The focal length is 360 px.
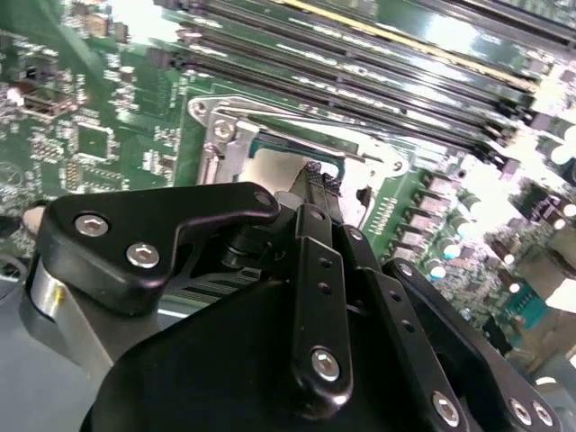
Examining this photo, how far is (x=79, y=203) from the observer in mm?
74

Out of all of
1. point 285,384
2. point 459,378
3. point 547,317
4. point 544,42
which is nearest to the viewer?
point 285,384

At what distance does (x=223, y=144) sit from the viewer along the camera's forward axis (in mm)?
160

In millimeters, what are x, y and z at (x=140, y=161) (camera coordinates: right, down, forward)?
(-69, -25, 169)

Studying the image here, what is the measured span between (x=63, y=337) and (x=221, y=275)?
0.136 ft

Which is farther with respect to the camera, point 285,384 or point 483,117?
point 483,117

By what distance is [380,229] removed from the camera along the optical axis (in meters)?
0.187

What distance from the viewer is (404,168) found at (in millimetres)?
169

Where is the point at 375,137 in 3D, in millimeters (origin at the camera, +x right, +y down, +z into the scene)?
(40, -35, 161)

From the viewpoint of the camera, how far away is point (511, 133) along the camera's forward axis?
5.80 inches

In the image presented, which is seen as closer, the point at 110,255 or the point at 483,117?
the point at 110,255

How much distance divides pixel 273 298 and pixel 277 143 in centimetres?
9.2

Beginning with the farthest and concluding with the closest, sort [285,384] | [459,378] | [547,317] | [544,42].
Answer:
[547,317] → [544,42] → [459,378] → [285,384]

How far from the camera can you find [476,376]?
8.8 centimetres

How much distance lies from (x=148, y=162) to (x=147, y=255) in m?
0.110

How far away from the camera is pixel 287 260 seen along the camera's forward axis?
3.89 inches

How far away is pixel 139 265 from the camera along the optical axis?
0.224 feet

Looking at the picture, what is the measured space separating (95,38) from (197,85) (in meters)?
0.043

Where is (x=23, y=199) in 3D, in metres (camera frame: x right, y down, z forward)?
(-0.134, -0.008, 0.180)

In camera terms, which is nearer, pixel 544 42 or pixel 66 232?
pixel 66 232

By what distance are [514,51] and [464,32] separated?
2.3 cm

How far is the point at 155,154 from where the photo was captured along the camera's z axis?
6.57 inches
